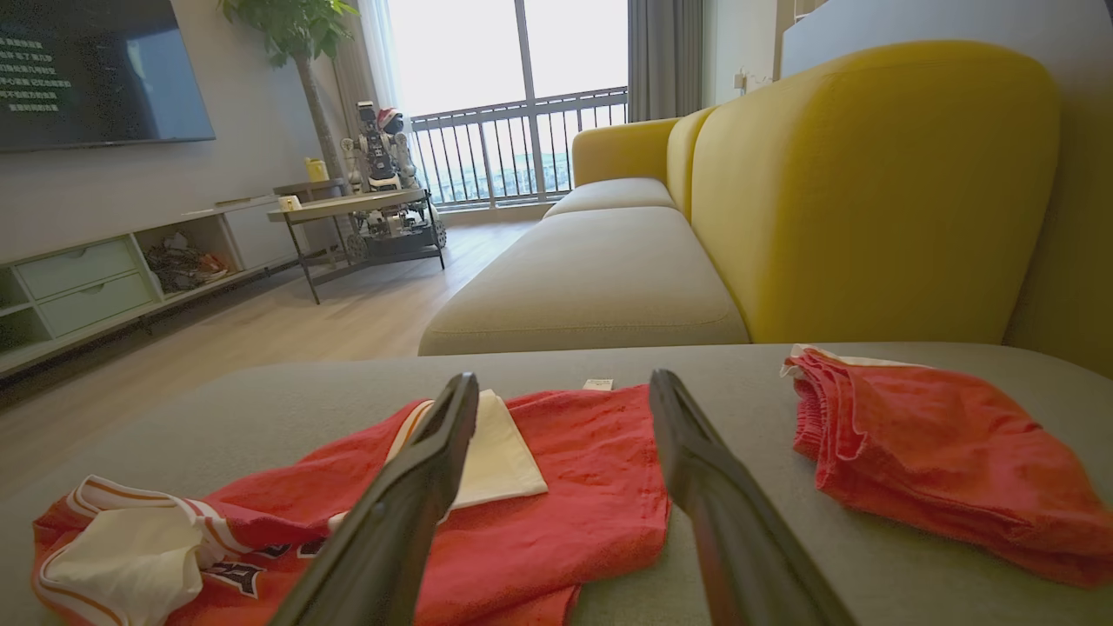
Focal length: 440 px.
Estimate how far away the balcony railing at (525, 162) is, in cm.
361.7
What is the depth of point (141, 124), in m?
2.048
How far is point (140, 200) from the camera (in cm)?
212.1
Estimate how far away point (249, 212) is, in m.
2.400
